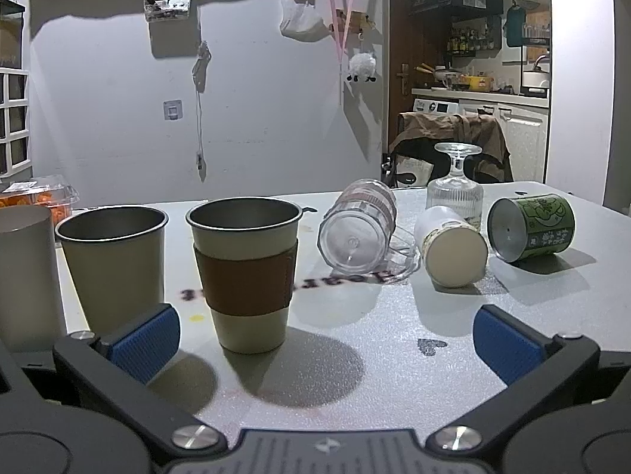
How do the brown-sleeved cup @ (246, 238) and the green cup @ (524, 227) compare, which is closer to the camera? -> brown-sleeved cup
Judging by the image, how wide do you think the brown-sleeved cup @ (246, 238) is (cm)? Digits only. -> 6.8
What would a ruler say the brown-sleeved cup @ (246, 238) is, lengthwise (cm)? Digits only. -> 11.9
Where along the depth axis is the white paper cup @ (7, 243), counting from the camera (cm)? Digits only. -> 24.0
